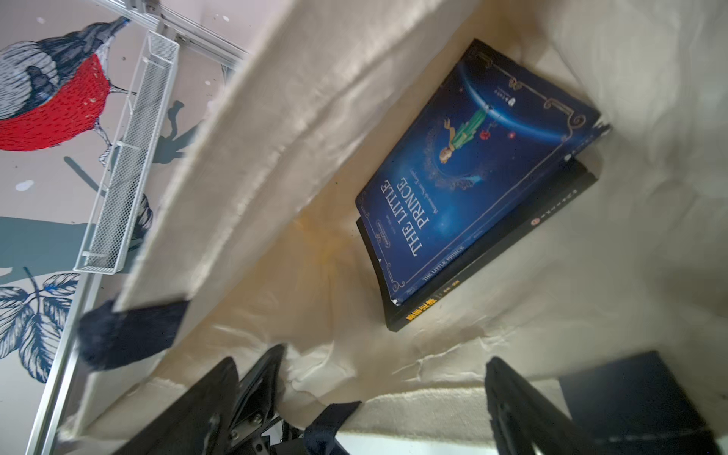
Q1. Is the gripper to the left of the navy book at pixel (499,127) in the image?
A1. Yep.

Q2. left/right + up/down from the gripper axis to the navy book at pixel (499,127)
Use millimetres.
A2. Right: 110 mm, then up: 61 mm.

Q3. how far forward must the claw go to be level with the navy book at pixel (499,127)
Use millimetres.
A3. Roughly 158 mm.

